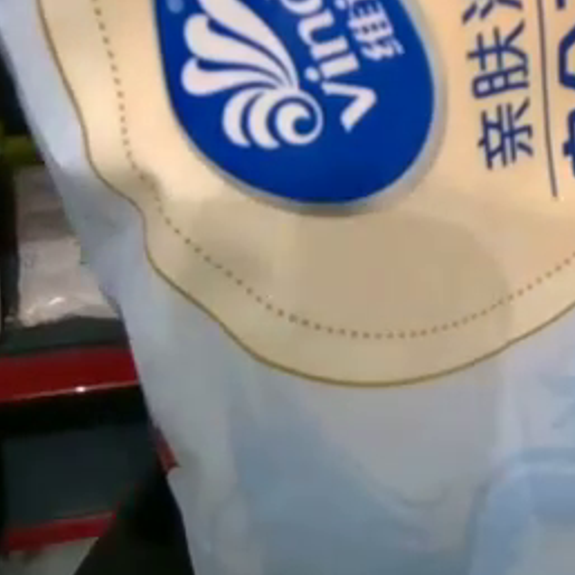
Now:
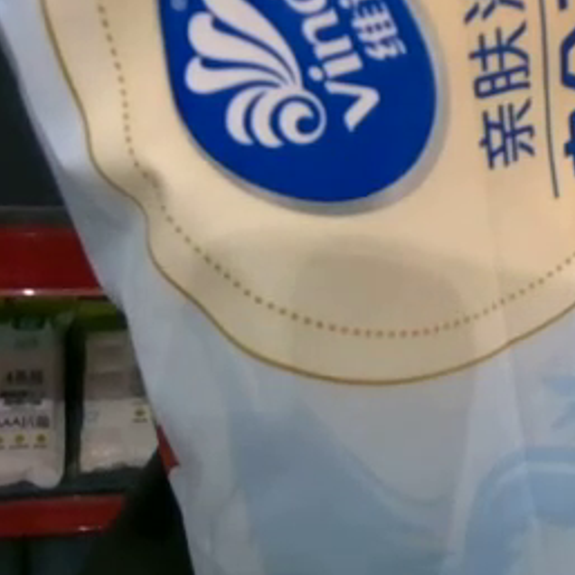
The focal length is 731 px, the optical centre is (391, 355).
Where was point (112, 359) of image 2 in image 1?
[48, 195]
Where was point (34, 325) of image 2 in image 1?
out of view
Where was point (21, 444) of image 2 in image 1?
out of view
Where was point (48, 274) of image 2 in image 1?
out of view
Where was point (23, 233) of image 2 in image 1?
out of view
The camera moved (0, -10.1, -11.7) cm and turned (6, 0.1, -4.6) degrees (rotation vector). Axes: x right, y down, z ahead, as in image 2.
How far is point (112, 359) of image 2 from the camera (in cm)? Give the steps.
Same point in image 1: (48, 195)
Lens distortion: small
With the camera's turn undone = (48, 195) rotated by (-6, -0.1, 4.6) degrees = (64, 247)
Shift in y = 247 − 359 = -112 px
Pixels from centre = 247 − 355 = -108 px
Depth = (focal length × move down − pixels from centre × move ahead) ÷ shift = (731 × (-10.1) − (-108) × (-11.7)) ÷ (-112) = (-7383.1 − 1263.6) ÷ (-112) = -8646.7 ÷ (-112) = 77.2 cm
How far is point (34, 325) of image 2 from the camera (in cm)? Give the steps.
Same point in image 1: out of view, so can't triangulate
Depth by eye ≈ 77.4 cm
